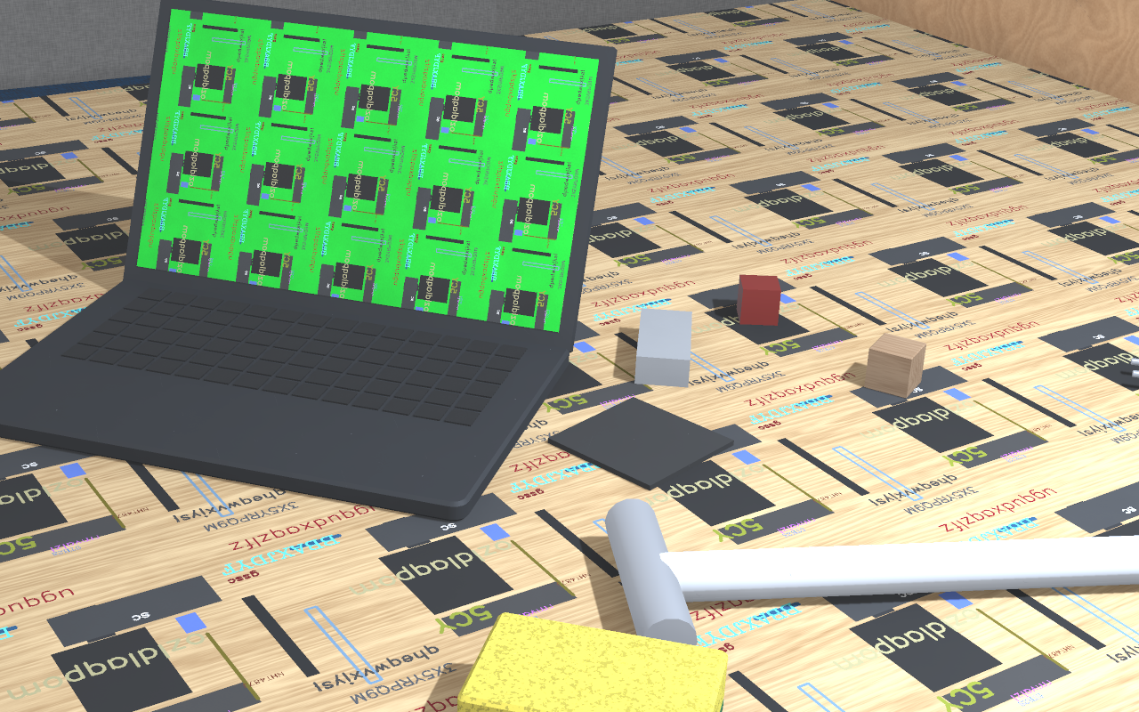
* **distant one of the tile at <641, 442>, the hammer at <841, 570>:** the tile
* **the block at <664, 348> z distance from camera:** 43 inches
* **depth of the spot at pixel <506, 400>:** 40 inches
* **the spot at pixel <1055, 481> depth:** 39 inches
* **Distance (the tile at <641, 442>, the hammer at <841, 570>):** 7 inches
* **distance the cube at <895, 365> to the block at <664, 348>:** 6 inches
